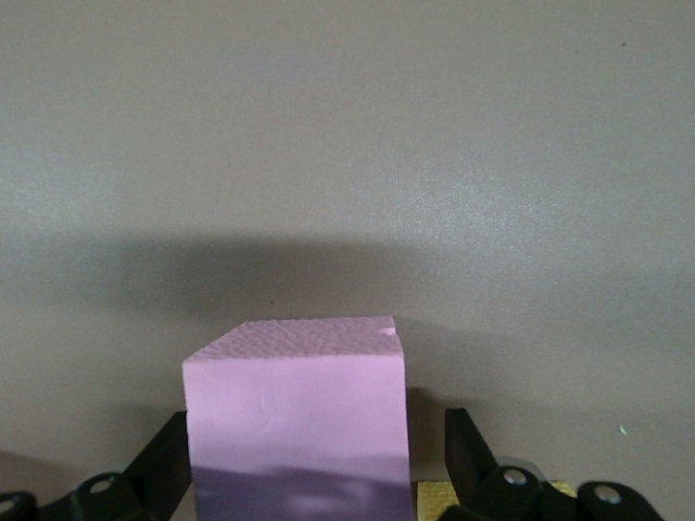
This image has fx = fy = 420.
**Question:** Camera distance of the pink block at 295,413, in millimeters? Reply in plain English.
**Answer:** The camera is 106 mm from the pink block at 295,413.

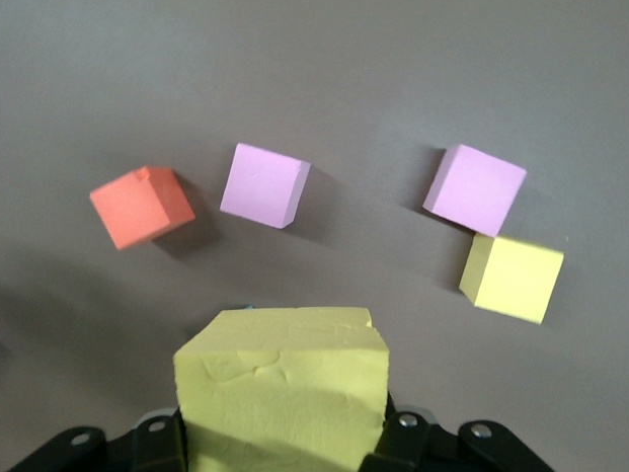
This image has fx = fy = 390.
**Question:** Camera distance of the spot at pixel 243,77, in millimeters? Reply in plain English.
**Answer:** The camera is 395 mm from the spot at pixel 243,77.

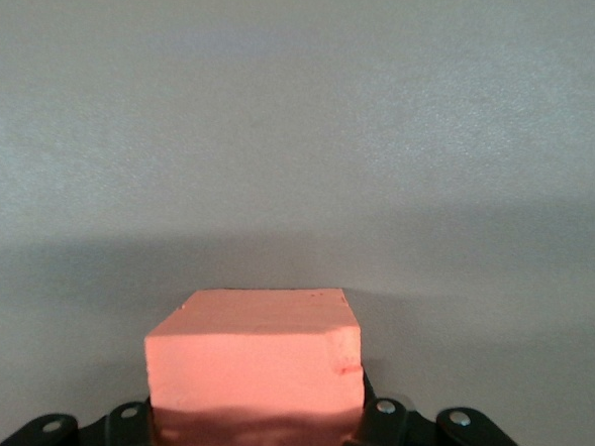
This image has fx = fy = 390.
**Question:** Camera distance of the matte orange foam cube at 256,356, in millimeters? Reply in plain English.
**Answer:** The camera is 106 mm from the matte orange foam cube at 256,356.

